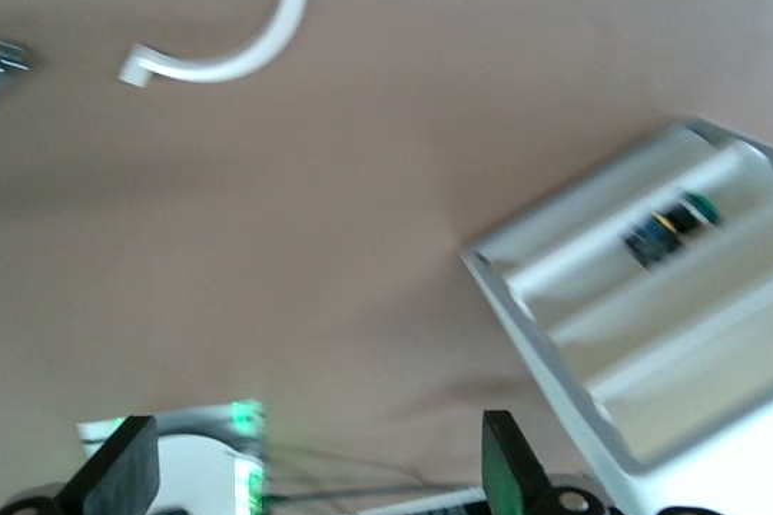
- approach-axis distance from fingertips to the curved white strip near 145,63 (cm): 27.9
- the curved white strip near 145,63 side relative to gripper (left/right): left
